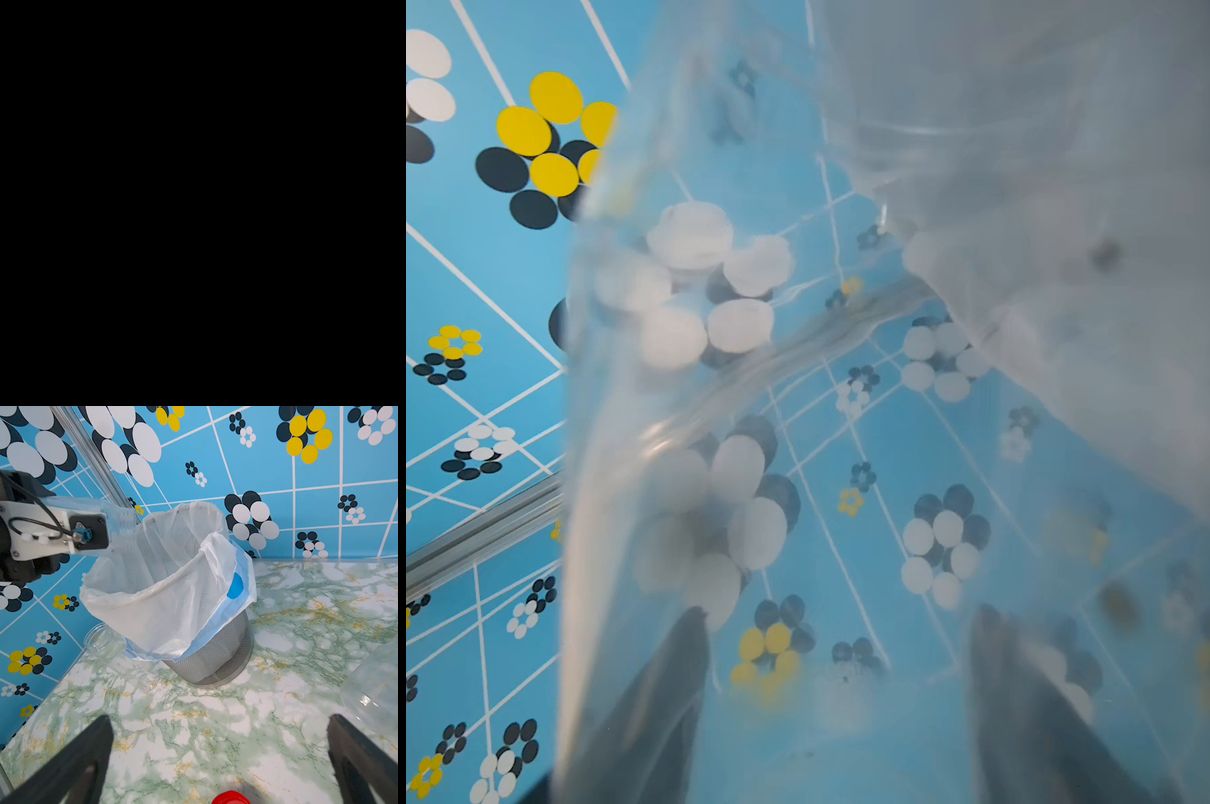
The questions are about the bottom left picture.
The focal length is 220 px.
**What's the along-axis gap between the gripper tips and the bin near (x=214, y=661)? Tell me briefly.**
Approximately 24.7 centimetres.

